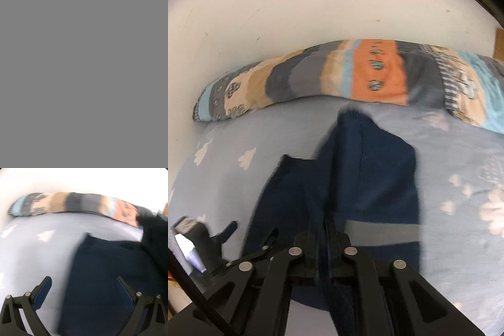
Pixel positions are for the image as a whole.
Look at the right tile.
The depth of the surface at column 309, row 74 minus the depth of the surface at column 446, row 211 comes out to 0.202 m.
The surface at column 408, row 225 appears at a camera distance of 0.277 m.
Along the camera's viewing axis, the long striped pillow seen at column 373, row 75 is 0.435 m out.
